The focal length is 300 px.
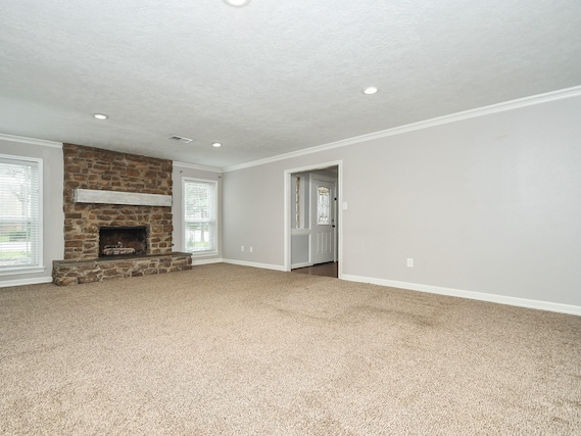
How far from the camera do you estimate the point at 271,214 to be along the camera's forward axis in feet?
21.1

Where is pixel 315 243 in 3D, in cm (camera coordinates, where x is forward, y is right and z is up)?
(699, 55, -59)

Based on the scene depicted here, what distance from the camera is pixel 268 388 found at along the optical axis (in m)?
1.81

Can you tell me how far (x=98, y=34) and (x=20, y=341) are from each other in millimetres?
2551

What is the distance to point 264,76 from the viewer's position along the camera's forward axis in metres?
2.84

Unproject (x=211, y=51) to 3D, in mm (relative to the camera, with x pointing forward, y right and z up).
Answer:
(2415, -639, 1344)

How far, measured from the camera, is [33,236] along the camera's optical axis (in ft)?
15.9

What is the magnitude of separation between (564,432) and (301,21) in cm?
274

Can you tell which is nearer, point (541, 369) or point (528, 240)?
point (541, 369)

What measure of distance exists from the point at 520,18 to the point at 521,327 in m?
2.57

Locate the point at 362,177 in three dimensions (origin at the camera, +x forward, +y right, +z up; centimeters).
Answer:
(493, 116, 66)

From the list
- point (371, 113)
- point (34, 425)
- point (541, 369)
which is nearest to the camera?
point (34, 425)

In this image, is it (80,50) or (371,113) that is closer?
(80,50)

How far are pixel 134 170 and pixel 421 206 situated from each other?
5.28m

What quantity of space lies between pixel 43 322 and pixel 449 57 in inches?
178

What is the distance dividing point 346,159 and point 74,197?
4.78 meters

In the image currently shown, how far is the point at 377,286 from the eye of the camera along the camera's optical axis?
4.64 m

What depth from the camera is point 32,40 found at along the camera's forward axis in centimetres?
219

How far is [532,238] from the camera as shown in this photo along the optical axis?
3.55m

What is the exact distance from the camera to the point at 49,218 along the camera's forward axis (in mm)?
4972

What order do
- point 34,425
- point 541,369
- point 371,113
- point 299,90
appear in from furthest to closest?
point 371,113
point 299,90
point 541,369
point 34,425

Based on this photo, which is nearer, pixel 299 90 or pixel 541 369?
pixel 541 369

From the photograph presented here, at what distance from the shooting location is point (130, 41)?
7.37ft
